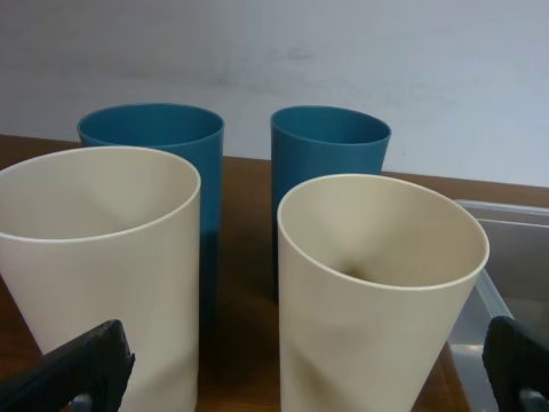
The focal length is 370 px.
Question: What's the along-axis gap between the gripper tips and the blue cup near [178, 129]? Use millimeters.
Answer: Roughly 208 millimeters.

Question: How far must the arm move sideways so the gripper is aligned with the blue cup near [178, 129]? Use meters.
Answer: Looks like 0.100 meters left.

